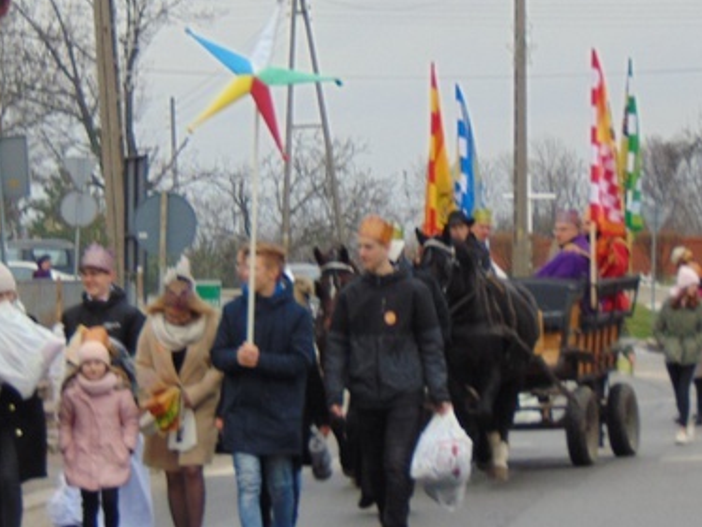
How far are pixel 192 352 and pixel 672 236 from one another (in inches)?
2557

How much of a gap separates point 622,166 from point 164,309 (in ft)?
39.5

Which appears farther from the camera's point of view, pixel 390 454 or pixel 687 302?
pixel 687 302

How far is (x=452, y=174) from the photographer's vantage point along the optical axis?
850 inches

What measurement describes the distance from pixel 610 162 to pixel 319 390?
30.5ft

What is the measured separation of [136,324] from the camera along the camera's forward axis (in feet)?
41.8

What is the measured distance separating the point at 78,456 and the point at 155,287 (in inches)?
986

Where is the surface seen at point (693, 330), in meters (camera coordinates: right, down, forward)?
(3.27, 0.64, 21.89)

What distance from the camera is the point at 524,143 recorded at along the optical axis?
43.8 meters

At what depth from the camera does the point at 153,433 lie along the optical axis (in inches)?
487

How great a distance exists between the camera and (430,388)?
1202 cm

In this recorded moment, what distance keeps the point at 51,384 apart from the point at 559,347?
644 centimetres

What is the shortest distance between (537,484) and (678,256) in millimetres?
7553

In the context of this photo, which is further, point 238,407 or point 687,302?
point 687,302

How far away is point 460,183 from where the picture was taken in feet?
71.0

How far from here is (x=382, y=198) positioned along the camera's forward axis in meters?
63.9

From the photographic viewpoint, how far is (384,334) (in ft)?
39.2

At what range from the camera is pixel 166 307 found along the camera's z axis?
486 inches

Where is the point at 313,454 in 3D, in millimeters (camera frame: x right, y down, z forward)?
(-203, 1029, 12373)

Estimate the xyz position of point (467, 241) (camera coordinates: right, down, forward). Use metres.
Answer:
(0.84, -0.16, 16.47)
